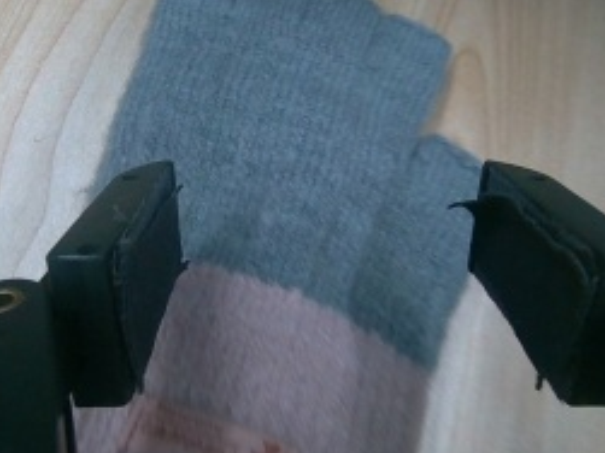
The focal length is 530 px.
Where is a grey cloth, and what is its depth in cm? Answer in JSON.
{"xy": [285, 83], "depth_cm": 14.0}
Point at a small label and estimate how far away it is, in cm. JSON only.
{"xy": [191, 444], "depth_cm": 9.2}
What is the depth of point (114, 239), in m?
0.069
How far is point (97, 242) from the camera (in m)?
0.068
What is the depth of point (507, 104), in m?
0.170
